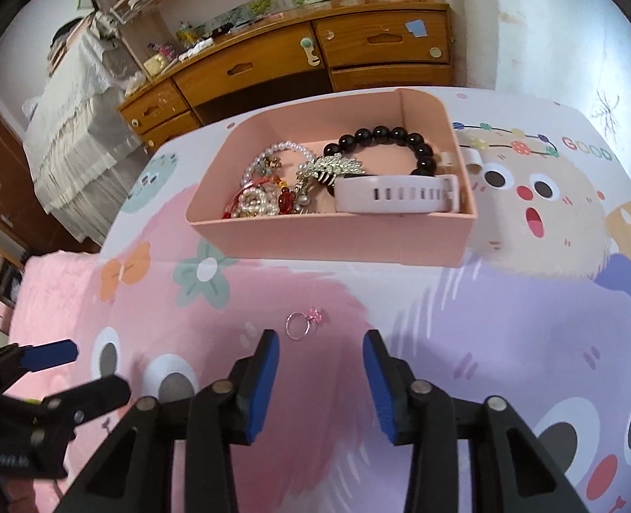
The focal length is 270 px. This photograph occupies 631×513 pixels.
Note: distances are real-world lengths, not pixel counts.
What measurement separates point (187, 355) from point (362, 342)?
0.123 metres

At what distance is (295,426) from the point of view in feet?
0.402

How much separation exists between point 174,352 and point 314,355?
0.110m

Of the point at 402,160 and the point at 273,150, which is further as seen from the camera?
the point at 273,150

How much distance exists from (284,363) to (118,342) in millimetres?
180

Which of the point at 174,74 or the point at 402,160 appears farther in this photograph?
the point at 174,74

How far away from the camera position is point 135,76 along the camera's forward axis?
0.663 metres

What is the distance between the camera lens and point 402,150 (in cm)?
19.6

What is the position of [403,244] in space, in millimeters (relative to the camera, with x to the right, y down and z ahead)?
(46, -7, 132)

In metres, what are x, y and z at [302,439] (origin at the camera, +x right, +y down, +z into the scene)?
(-0.008, 0.099, 0.118)

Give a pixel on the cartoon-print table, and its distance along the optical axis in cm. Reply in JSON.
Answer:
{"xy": [492, 315], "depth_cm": 12.1}

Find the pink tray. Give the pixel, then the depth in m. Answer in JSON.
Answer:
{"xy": [333, 237], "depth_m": 0.142}

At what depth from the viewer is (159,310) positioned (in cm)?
19.3

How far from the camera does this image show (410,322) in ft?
0.441

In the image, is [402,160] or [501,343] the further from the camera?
[402,160]

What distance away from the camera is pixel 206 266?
7.81 inches

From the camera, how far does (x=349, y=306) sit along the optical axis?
149 mm

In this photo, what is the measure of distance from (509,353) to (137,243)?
0.349m

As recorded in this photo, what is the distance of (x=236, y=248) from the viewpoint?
177 millimetres
